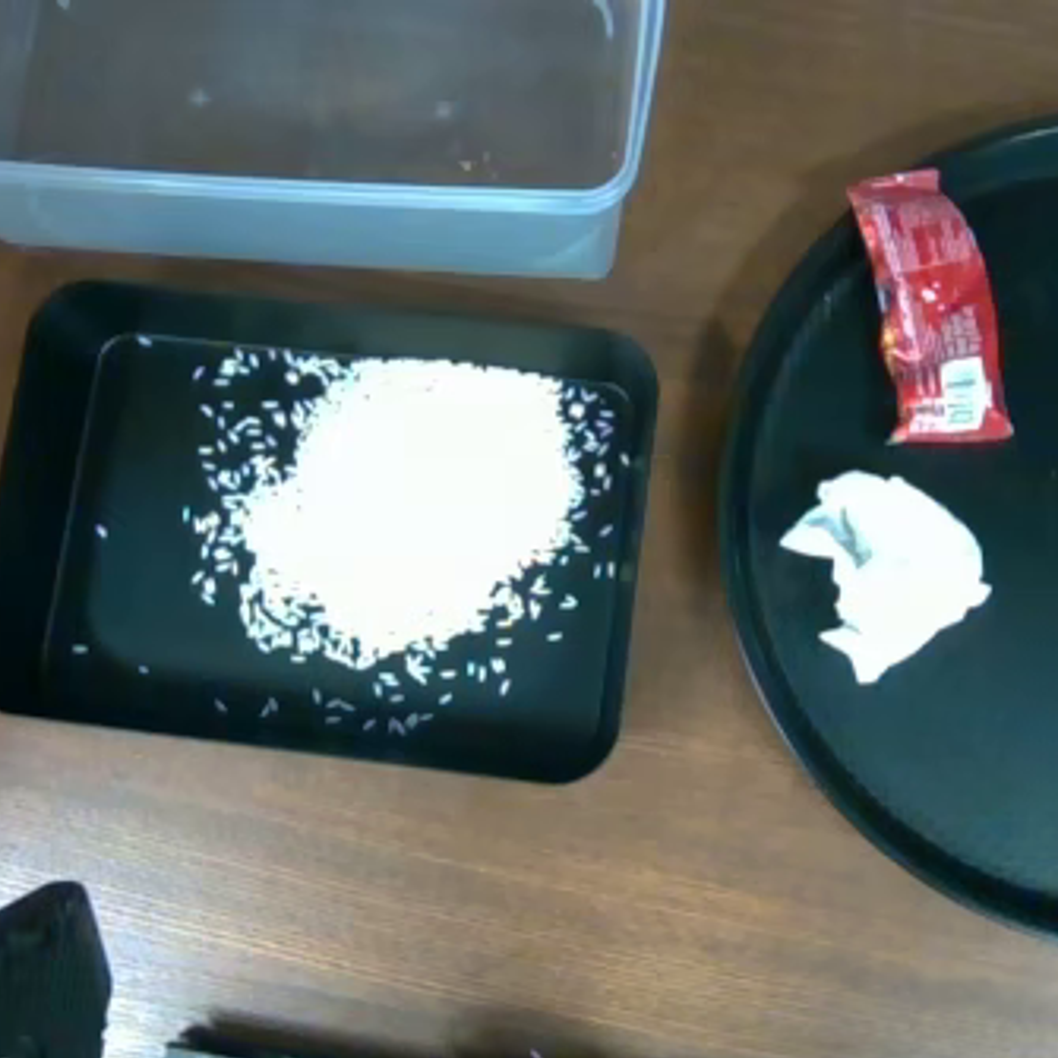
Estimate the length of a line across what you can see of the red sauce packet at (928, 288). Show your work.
Actual span ≈ 12.0 cm
Edges: (909, 176), (955, 443)
Span in the image = √((955 − 909)² + (443 − 176)²) = 271 px
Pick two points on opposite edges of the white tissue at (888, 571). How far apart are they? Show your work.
Actual span ≈ 7.7 cm
Edges: (828, 484), (932, 635)
Span in the image = √((932 − 828)² + (635 − 484)²) = 183 px
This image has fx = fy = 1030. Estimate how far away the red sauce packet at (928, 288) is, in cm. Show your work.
Depth = focal length × actual span ÷ span in the image = 1030 × 12.0 ÷ 271 = 45.6 cm
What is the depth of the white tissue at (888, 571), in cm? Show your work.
Depth = focal length × actual span ÷ span in the image = 1030 × 7.7 ÷ 183 = 43.3 cm
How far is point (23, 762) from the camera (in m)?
0.45
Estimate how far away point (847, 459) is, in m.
0.45
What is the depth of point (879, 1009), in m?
0.42
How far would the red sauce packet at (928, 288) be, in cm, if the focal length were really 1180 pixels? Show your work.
Depth = focal length × actual span ÷ span in the image = 1180 × 12.0 ÷ 271 = 52.3 cm
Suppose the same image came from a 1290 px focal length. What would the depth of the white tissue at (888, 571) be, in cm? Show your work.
Depth = focal length × actual span ÷ span in the image = 1290 × 7.7 ÷ 183 = 54.3 cm
